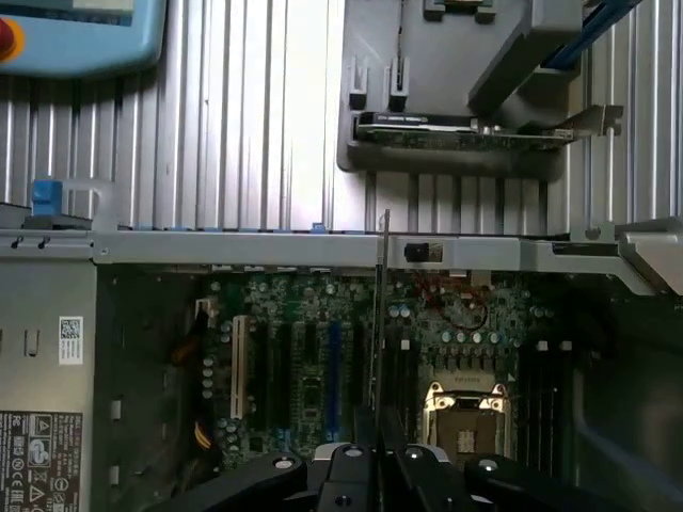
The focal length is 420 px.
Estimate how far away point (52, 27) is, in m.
0.357
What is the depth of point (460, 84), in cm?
38.3
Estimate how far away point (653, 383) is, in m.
0.267
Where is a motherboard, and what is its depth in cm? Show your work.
Position in the image: (290, 354)
Edge pixels: (202, 371), (517, 365)
Span in the image = √((517 - 202)² + (371 - 365)²) = 315 px
Actual span ≈ 27.3 cm
Distance from the camera = focal length · actual span / span in the image = 420 · 27.3 / 315 = 36.4 cm
